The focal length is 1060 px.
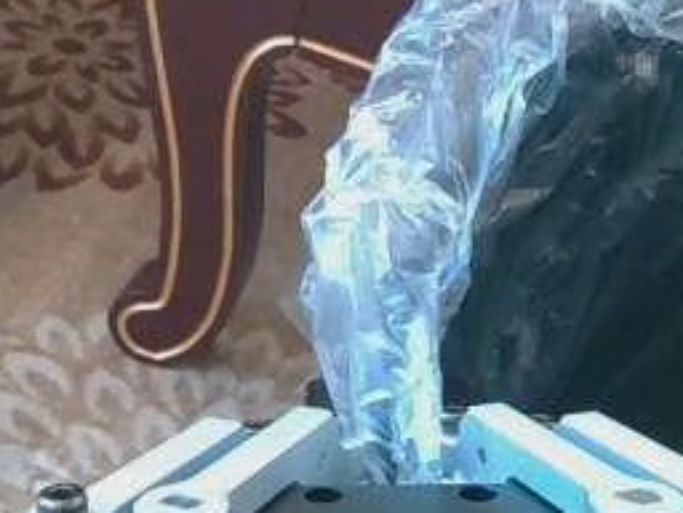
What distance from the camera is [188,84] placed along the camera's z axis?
72.3 centimetres

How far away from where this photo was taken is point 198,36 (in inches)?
27.56

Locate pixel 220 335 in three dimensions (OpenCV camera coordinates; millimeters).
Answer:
(-105, 66, 916)

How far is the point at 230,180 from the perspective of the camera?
0.763 m

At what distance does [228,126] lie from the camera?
0.737m

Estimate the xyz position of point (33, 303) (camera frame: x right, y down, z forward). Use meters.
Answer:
(-0.259, 0.038, 0.885)

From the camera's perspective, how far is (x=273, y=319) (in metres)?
0.952

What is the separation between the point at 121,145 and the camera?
3.610ft

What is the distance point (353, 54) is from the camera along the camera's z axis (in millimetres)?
677

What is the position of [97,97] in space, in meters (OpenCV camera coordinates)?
(-0.274, -0.179, 1.165)

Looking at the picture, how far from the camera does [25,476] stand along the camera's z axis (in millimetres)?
747

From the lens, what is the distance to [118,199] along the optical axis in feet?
3.375
